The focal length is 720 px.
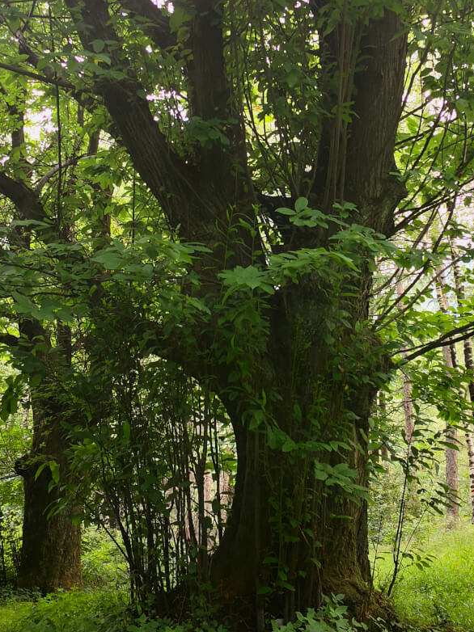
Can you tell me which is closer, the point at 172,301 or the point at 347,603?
the point at 172,301

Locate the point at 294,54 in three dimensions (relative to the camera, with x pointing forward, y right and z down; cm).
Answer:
(431, 35, -163)

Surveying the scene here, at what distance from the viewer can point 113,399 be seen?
4.73 m

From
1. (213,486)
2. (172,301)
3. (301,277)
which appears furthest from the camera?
(213,486)

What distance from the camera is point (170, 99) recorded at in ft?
16.4

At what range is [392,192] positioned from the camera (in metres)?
5.22

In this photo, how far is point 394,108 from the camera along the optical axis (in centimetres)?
515

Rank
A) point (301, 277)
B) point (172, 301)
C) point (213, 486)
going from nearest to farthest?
point (172, 301)
point (301, 277)
point (213, 486)

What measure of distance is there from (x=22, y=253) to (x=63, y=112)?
13.7 ft

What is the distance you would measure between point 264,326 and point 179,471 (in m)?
1.15

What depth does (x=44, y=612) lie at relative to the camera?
6.82 metres

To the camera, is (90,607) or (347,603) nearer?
(347,603)

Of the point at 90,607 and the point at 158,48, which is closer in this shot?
the point at 158,48

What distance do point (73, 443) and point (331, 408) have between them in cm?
198

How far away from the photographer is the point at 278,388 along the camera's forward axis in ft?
15.5

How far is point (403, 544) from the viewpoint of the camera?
38.4 feet

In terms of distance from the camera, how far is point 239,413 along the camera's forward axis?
15.4 feet

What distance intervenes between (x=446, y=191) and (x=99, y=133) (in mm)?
5161

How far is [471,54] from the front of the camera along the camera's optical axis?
15.1 feet

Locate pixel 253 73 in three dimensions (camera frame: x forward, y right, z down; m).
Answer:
(4.72, 0.11, -1.64)

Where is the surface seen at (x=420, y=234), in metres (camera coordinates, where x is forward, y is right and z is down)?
(4.90, 1.28, -0.57)

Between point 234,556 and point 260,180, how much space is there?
101 inches

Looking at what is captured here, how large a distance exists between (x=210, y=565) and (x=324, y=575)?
0.77m
